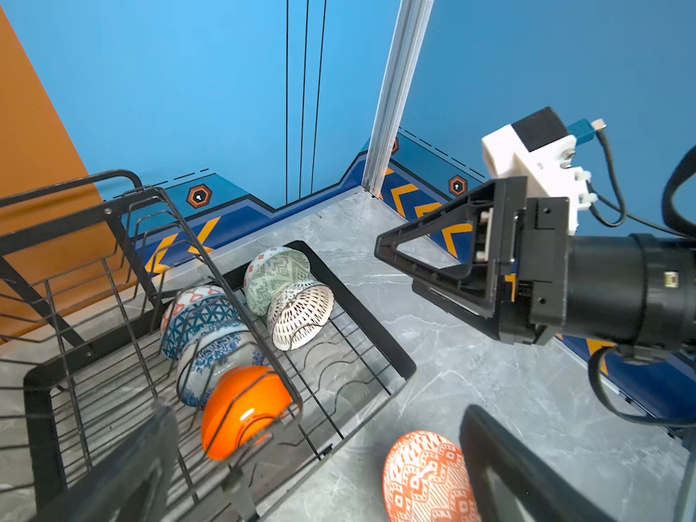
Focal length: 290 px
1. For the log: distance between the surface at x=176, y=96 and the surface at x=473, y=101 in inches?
The distance is about 20.2in.
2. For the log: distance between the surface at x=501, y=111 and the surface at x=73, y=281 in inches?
The distance is about 30.5in.
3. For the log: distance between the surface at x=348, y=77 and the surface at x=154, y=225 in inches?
The distance is about 17.7in.
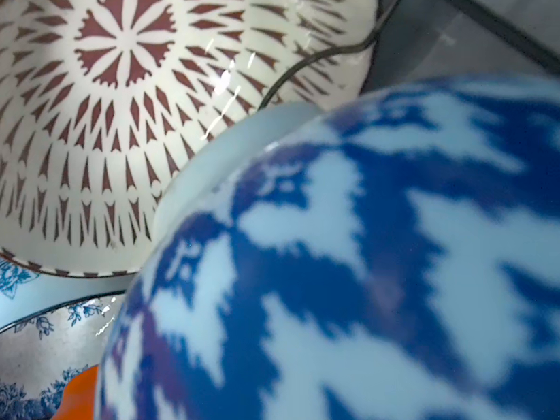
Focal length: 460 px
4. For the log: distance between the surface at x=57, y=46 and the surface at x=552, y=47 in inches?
The distance is about 4.8in.
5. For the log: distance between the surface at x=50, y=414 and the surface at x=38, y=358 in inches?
The distance is about 1.1in.
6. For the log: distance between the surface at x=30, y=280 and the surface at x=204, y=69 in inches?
The distance is about 3.7in.
